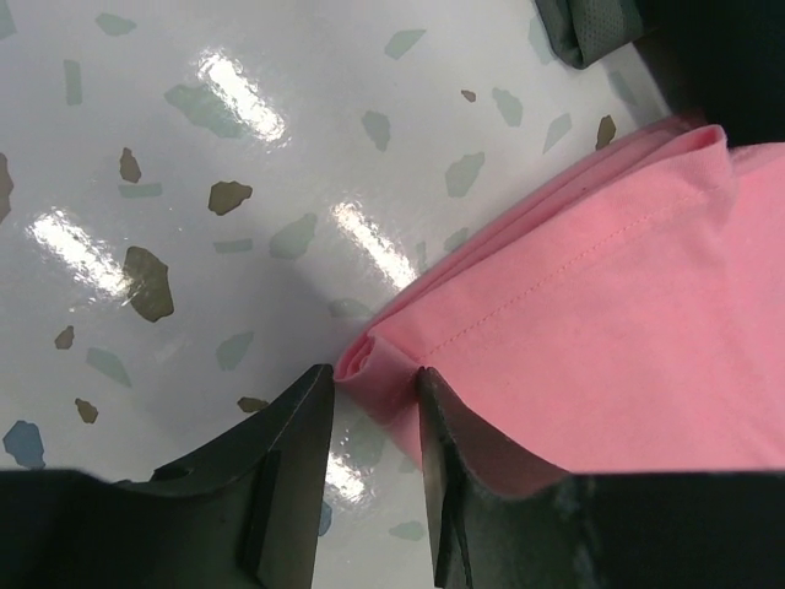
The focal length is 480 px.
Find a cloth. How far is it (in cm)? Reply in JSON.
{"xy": [586, 30], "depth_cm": 14.2}
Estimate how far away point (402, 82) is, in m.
0.141
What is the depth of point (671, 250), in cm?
16.5
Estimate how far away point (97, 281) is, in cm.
12.8
